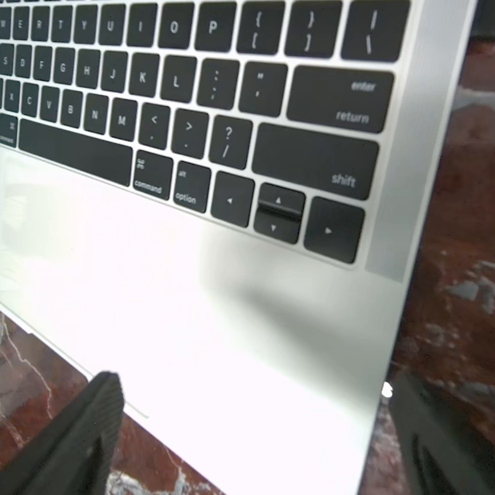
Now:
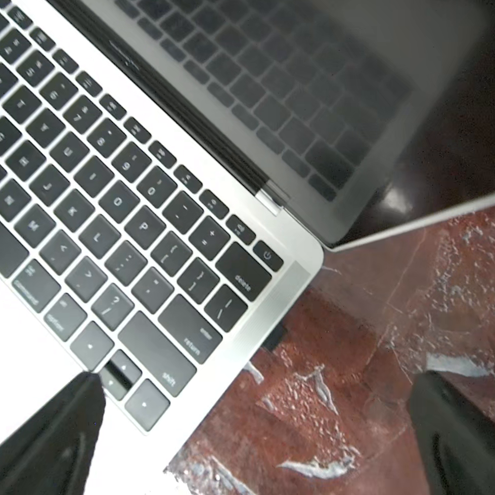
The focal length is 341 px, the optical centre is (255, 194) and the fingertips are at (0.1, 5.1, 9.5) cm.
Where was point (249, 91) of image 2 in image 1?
out of view
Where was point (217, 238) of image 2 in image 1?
out of view
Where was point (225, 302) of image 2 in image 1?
[368, 23]
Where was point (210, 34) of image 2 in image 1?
out of view
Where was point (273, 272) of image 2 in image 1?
out of view
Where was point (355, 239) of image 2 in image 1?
out of view
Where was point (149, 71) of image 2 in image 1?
out of view
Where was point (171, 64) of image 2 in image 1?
out of view
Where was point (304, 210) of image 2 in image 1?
out of view
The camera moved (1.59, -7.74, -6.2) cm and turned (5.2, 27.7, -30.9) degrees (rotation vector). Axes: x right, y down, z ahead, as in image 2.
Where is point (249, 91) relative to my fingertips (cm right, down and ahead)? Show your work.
Same point in image 1: out of view, so can't triangulate
Depth ≈ 13.8 cm
Right of the camera ≈ -0.2 cm
Down from the camera ≈ -3.9 cm
From the fingertips = (right, down, depth) - fingertips = (-0.2, -3.9, 13.8) - (0.1, 5.1, 9.5) = (-0.3, -9.0, 4.3) cm
Between the fingers? no
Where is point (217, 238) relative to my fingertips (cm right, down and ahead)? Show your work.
Same point in image 1: out of view, so can't triangulate
Depth ≈ 17.7 cm
Right of the camera ≈ -2.0 cm
Down from the camera ≈ 2.1 cm
From the fingertips = (right, down, depth) - fingertips = (-2.0, 2.1, 17.7) - (0.1, 5.1, 9.5) = (-2.1, -3.0, 8.2) cm
Between the fingers? no
